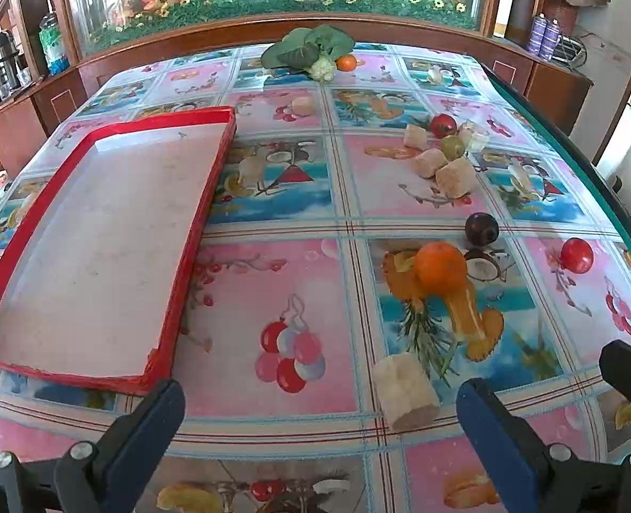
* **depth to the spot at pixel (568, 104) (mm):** 1105
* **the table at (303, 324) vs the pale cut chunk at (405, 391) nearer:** pale cut chunk
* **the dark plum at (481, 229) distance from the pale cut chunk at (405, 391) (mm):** 145
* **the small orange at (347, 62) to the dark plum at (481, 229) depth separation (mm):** 238
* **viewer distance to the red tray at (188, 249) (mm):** 195
